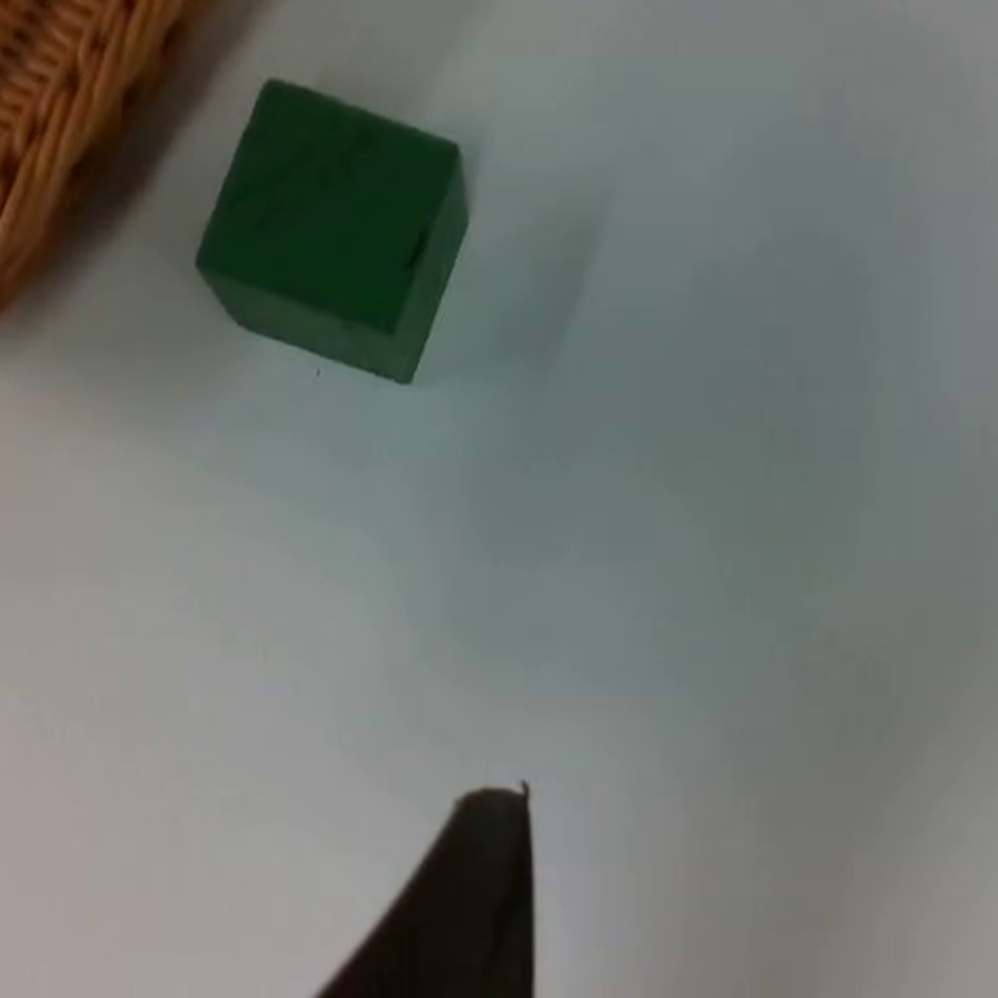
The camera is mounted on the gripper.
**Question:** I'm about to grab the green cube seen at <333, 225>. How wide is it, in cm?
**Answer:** Something like 6.3 centimetres.

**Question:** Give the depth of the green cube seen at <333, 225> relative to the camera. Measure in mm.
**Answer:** Somewhere near 299 millimetres.

